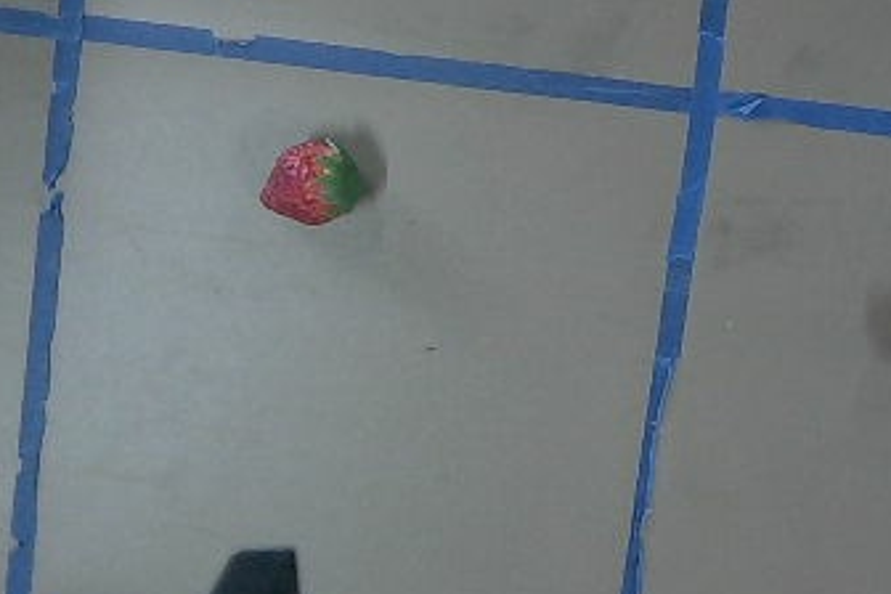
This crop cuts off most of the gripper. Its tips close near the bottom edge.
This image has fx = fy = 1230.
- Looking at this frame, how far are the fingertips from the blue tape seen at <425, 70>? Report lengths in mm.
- 326mm
